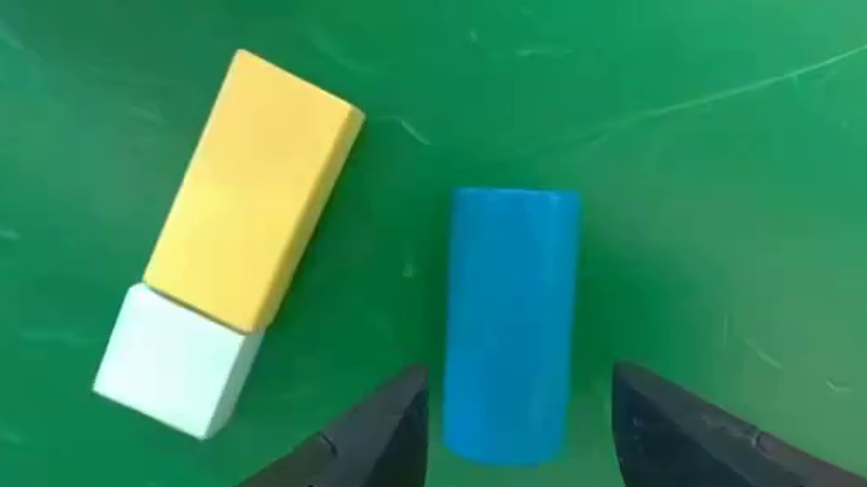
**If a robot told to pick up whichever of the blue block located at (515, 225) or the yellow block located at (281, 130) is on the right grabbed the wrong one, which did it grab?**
The yellow block

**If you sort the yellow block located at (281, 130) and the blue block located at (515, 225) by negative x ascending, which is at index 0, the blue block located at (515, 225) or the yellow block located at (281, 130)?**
The blue block

